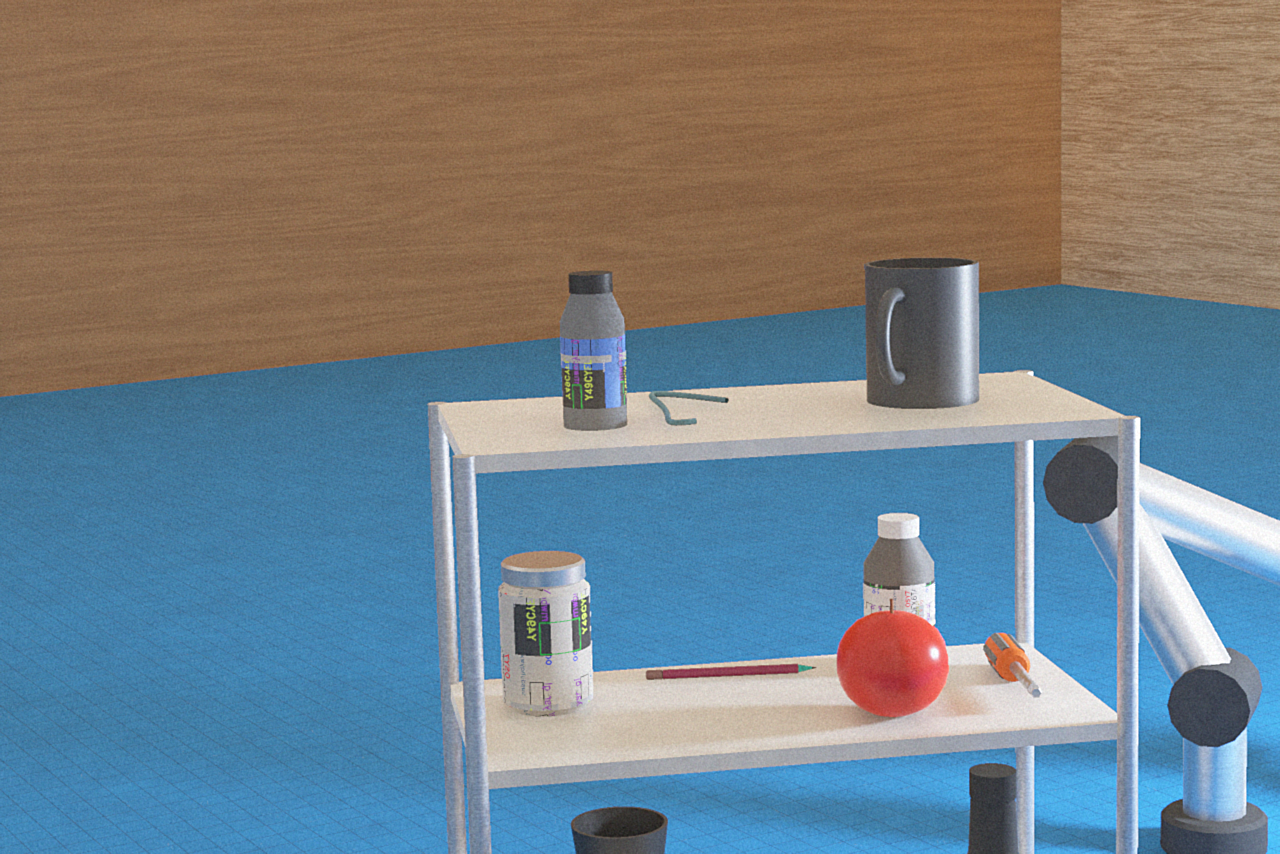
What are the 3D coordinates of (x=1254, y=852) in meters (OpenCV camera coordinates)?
(0.512, 0.354, 1.984)

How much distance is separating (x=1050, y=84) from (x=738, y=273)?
1058 millimetres

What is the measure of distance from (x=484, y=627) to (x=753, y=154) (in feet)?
9.892

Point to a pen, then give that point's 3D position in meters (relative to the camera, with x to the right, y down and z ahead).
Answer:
(726, 671), at (0.065, 0.182, 1.776)

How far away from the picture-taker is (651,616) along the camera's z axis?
9.444 feet

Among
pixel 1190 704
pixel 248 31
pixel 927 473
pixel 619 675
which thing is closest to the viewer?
pixel 619 675

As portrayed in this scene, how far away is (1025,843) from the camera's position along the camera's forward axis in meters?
1.875

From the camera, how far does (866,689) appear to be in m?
1.638

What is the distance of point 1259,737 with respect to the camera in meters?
2.330

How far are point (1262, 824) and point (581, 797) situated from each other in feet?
2.022

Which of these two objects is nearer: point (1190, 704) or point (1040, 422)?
point (1040, 422)

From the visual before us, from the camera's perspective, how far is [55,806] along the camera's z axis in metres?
2.232

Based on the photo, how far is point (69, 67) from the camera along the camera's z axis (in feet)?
15.798

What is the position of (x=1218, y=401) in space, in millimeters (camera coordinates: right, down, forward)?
(1049, -46, 4316)

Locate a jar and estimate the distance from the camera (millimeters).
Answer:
[545, 633], 1675 millimeters

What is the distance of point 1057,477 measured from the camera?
1981 millimetres

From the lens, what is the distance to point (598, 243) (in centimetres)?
550.5

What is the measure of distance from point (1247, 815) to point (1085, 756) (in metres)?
0.297

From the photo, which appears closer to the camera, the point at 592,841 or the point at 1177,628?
the point at 592,841
